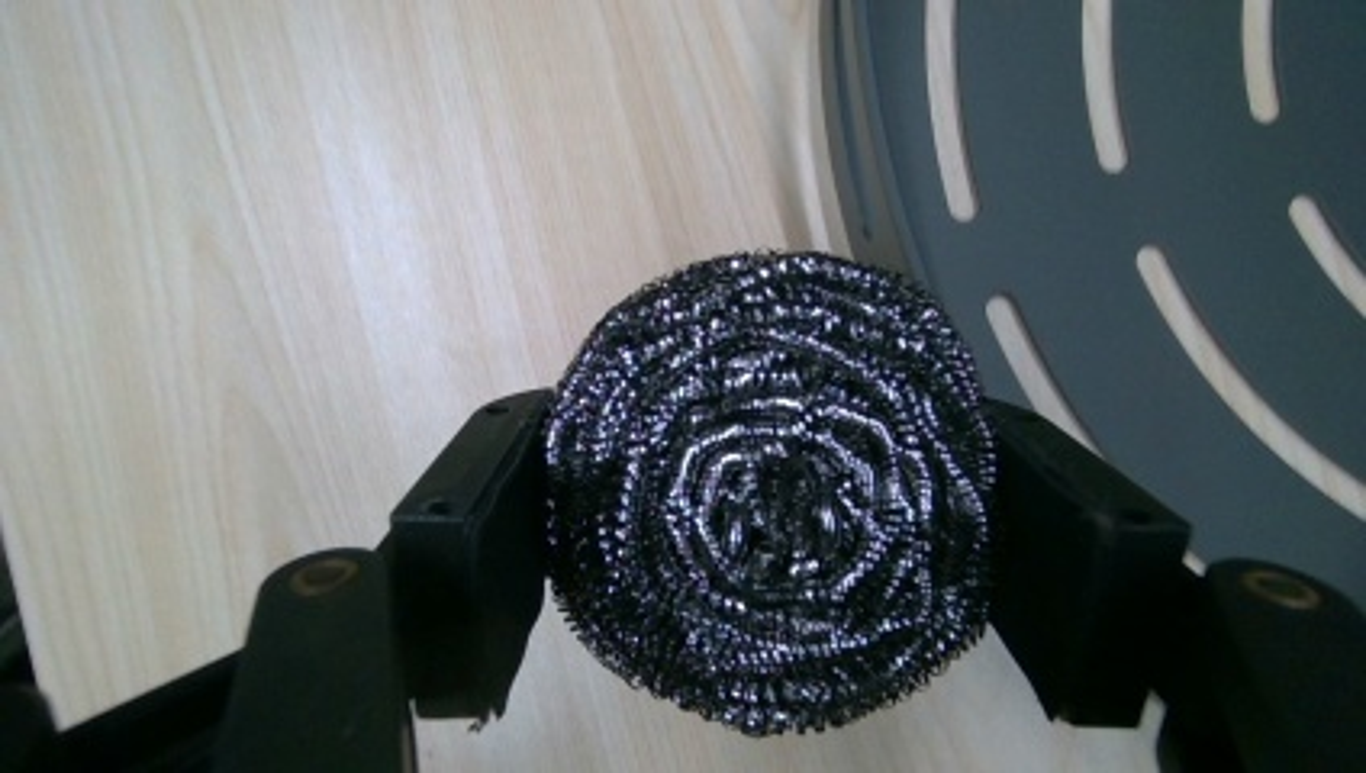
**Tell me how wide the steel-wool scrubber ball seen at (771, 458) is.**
About 0.044 metres across.

